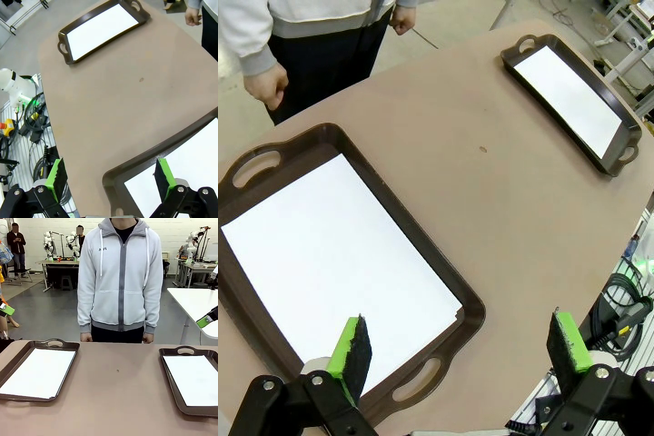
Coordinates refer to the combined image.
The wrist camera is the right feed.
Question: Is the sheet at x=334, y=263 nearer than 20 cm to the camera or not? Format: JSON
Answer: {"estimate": false}

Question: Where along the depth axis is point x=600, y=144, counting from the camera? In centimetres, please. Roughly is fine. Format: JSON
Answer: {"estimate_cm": 73}

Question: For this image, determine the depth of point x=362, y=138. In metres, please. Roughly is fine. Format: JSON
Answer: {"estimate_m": 0.53}

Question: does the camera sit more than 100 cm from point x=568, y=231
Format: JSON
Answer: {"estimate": false}

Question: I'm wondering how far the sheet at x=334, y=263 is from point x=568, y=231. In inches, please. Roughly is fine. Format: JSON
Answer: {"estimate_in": 17}

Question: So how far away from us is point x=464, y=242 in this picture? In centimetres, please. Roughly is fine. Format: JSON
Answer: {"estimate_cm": 52}

